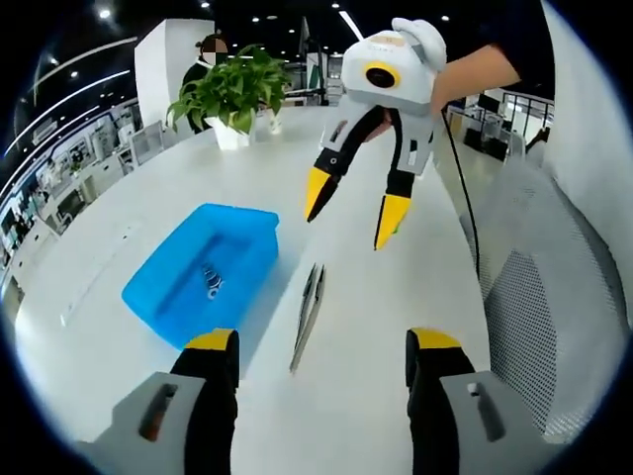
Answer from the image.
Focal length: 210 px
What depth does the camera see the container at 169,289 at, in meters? Roughly 0.197 m.
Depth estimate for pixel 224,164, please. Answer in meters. Roughly 0.496 m.
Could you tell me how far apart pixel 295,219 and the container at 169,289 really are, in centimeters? Roughly 20.0 cm.
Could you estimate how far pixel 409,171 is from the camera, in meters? Roughly 0.155 m.
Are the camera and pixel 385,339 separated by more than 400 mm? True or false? False.
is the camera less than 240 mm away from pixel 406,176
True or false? True.
